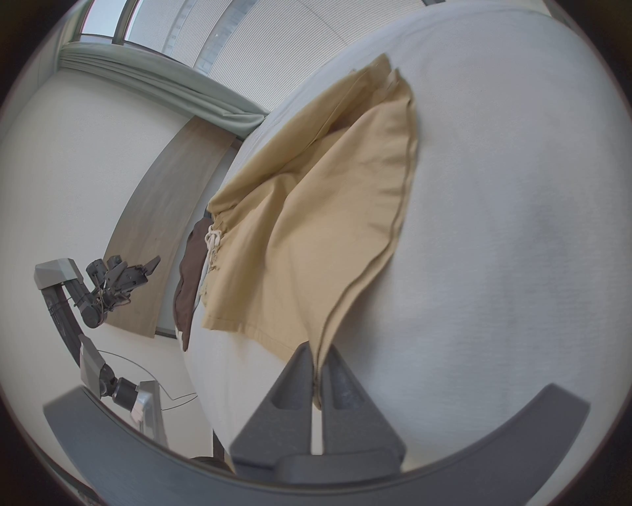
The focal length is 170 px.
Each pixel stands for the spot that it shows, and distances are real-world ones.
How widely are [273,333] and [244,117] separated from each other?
1.37 m

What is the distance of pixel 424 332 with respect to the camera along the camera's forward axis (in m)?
0.06

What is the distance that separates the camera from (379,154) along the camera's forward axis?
0.323 ft

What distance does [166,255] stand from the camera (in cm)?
74.8

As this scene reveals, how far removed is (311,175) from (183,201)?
109.9cm

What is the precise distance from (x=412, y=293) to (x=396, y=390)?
4.6cm

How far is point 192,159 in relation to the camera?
0.90m

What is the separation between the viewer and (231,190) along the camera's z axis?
254mm

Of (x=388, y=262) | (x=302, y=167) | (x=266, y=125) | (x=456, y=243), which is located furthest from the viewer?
(x=266, y=125)

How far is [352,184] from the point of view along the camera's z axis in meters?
0.11

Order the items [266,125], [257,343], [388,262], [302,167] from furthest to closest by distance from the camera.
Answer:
[266,125] → [302,167] → [257,343] → [388,262]

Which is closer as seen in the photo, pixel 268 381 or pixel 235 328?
pixel 268 381

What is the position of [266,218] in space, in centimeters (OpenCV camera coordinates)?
(-5.1, -3.6, 17.3)

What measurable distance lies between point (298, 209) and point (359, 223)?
5.5cm

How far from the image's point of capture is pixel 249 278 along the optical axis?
0.17 metres

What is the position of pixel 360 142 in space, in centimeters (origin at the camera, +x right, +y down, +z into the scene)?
(3.3, -8.0, 10.8)

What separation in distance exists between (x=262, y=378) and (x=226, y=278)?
4.03 inches

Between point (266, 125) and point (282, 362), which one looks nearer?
point (282, 362)

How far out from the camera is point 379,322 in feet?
0.26

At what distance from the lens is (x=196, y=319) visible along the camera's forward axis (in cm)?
36.9

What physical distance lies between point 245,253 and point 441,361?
0.566 feet

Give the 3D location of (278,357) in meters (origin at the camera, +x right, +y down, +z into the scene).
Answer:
(-0.028, 0.080, 0.117)

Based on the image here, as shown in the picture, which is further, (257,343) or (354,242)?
(257,343)
